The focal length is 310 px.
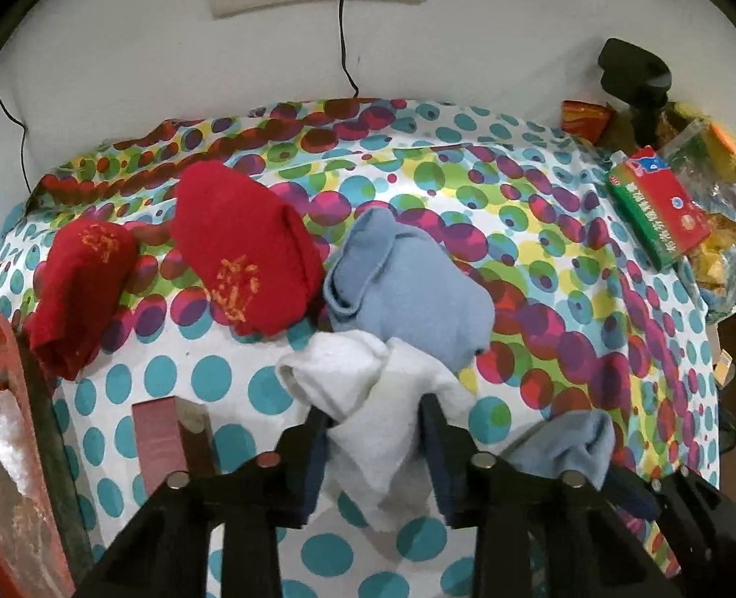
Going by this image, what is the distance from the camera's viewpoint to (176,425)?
4.01 inches

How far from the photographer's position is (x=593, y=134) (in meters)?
0.266

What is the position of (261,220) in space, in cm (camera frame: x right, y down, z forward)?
(-4.5, -3.4, 12.3)

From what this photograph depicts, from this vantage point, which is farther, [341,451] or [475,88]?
[475,88]

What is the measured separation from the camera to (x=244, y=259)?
0.122 m

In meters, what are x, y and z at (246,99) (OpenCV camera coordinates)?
(-0.113, -0.188, 0.225)

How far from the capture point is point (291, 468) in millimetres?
73

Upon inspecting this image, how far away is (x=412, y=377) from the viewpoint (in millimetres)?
106

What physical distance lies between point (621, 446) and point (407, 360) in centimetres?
13.7

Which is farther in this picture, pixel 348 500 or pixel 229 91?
pixel 229 91

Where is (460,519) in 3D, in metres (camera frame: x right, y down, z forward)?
(0.023, 0.055, 0.060)

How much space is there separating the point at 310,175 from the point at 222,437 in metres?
0.162

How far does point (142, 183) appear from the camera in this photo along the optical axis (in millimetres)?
205

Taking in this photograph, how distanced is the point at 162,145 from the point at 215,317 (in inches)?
8.23

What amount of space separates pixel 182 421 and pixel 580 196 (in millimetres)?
322

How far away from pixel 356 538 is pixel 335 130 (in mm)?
279

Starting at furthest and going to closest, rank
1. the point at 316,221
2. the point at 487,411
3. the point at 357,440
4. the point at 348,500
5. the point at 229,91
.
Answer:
the point at 229,91, the point at 316,221, the point at 487,411, the point at 348,500, the point at 357,440

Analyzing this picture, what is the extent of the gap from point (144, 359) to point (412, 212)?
0.189m

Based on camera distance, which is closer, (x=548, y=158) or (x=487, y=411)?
(x=487, y=411)

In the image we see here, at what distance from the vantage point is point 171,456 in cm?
9.5

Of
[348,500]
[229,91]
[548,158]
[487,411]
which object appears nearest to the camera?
[348,500]

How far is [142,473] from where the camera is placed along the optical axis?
0.089 m

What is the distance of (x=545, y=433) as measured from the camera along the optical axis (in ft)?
0.346
